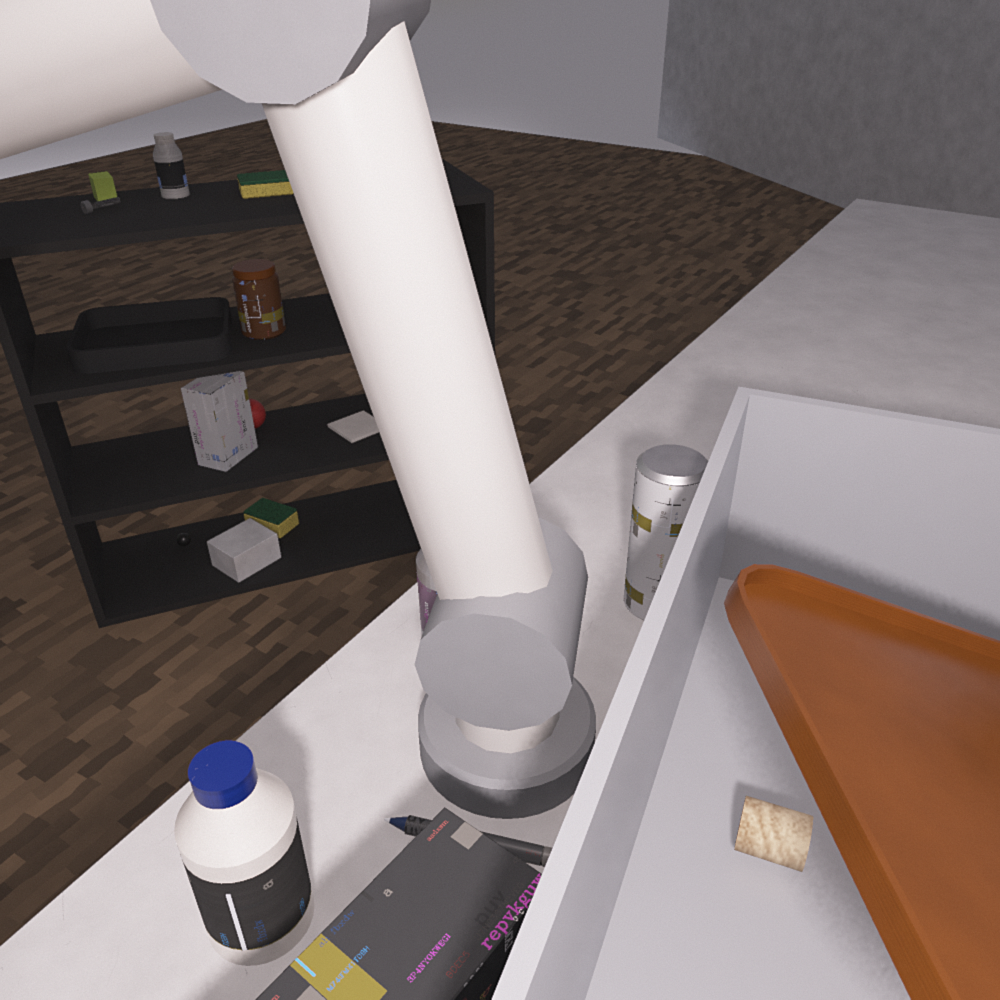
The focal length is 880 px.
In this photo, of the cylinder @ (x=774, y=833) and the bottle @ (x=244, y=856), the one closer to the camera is the bottle.
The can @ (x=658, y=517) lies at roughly 622 millimetres from the camera.
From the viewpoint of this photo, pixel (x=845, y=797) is 280 millimetres away.
